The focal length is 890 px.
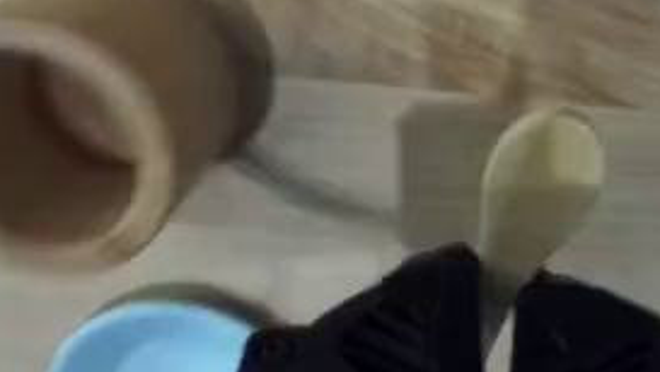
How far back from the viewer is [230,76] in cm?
22.4

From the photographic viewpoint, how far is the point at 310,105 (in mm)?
239

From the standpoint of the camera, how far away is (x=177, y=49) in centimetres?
20.3

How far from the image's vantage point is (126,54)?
7.37 inches

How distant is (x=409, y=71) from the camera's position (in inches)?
9.08

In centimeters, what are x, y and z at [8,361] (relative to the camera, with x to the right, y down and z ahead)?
(-9.6, 5.4, 28.9)

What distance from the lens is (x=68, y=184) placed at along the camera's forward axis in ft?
0.744

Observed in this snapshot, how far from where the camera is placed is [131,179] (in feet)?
0.781

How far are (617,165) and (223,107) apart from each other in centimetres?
10.4

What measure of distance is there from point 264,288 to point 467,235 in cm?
6.2

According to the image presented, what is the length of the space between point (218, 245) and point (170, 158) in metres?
0.075

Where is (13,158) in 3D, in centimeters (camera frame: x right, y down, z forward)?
(-7.0, -0.6, 21.7)

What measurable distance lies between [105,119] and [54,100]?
1.3 centimetres

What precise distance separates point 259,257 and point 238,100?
2.05 inches

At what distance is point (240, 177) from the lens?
25.2cm

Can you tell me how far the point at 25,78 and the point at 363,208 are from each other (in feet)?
0.293

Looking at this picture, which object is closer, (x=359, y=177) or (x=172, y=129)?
(x=172, y=129)

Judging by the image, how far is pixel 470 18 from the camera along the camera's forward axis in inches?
8.73

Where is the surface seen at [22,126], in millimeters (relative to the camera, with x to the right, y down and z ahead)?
(-69, -13, 221)
